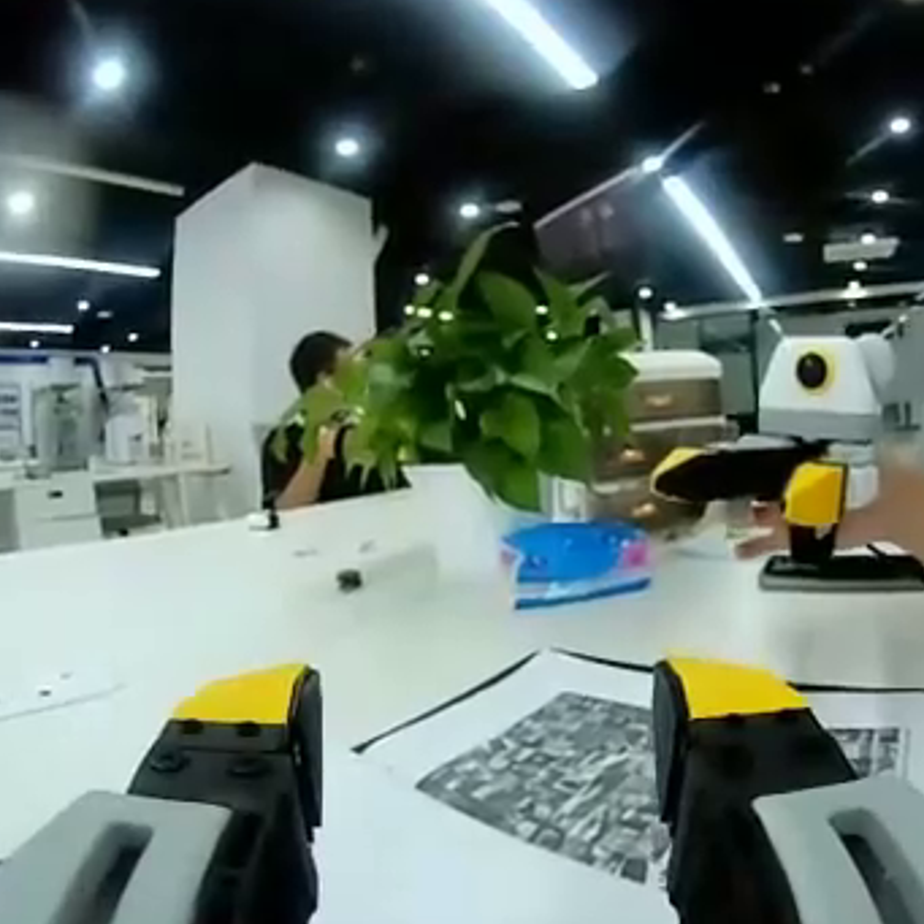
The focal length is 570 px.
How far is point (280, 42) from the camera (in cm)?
241.1
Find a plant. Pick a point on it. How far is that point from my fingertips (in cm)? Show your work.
Where the fingertips would meet: at (467, 621), depth ≈ 12.4 cm
Plant: at (499, 380), depth ≈ 49.5 cm
Forward = object depth - fingertip depth = 49.5 - 12.4 = 37.1 cm
Right of the fingertips ≈ 2.1 cm
Down from the fingertips ≈ -6.8 cm
Total distance = √(forward² + right² + down²) = √(37.1² + 2.1² + (-6.8)²) = 37.8 cm
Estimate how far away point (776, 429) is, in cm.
32.4
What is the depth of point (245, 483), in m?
2.96
